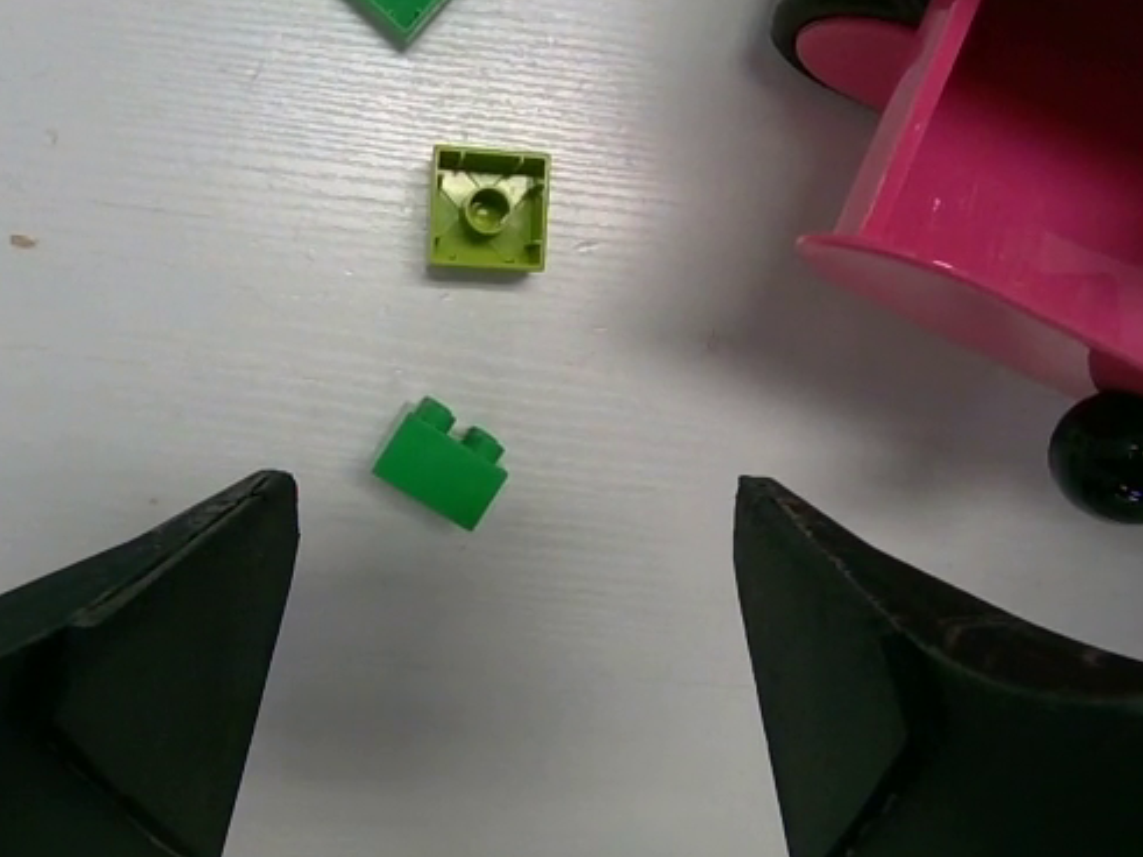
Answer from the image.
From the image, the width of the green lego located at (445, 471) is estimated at 0.021 meters.
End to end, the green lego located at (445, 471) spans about 0.032 meters.
